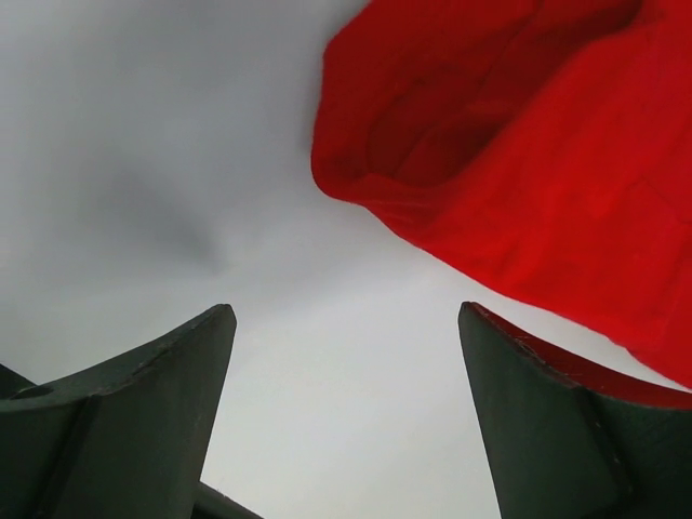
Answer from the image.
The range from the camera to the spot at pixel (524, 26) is 0.14m.
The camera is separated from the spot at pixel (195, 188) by 0.15m.
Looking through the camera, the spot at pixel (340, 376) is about 0.21m away.
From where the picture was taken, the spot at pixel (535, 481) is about 0.09m away.
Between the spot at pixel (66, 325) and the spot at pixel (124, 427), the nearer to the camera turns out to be the spot at pixel (124, 427).
